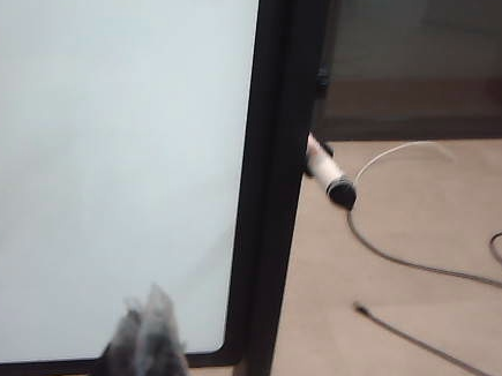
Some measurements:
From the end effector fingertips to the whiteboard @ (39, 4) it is 221 millimeters.
